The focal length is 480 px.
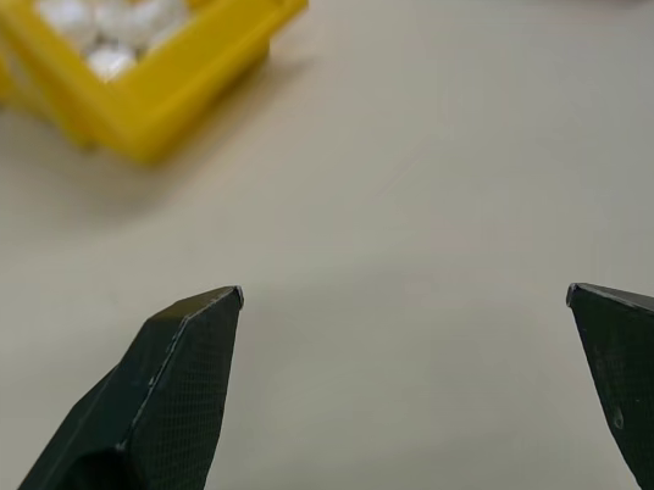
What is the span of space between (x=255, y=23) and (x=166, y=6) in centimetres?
6.6

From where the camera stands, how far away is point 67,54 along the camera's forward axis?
0.623 ft

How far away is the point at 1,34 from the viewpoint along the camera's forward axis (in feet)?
0.651

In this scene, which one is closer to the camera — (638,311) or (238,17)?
(638,311)

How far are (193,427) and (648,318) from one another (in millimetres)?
73

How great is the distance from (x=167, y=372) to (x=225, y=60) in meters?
0.187

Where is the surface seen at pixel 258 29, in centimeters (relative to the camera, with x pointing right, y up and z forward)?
(-3.3, 10.2, 23.4)

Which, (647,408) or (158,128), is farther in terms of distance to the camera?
(158,128)

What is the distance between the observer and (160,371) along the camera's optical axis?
6.5 centimetres

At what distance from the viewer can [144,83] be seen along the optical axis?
0.672 ft

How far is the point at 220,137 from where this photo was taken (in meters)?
0.250

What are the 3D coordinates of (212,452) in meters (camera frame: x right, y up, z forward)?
(-0.019, -0.035, 0.080)

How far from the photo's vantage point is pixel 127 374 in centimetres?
6.5

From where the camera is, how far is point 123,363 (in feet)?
0.220

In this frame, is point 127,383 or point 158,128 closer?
point 127,383

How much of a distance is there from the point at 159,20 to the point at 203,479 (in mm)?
259

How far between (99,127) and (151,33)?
0.092 meters

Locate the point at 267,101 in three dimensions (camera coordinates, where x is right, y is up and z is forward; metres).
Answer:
(-0.032, 0.077, 0.264)

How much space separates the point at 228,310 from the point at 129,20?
0.237 meters

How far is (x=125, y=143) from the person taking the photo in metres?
0.199

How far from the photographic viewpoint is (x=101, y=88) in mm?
194
